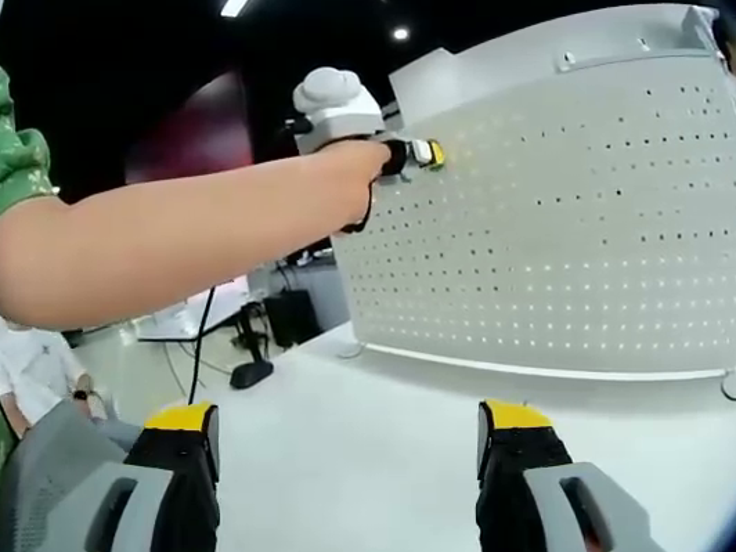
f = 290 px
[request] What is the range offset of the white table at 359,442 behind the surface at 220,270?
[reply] roughly 15.6 cm
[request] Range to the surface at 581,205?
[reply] roughly 25.8 cm
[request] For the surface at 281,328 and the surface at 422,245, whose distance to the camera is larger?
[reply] the surface at 281,328
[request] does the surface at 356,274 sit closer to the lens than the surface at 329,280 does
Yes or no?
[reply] yes
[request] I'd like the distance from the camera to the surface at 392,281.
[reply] roughly 49.6 cm
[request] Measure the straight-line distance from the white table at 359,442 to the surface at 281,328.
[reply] roughly 259.5 cm
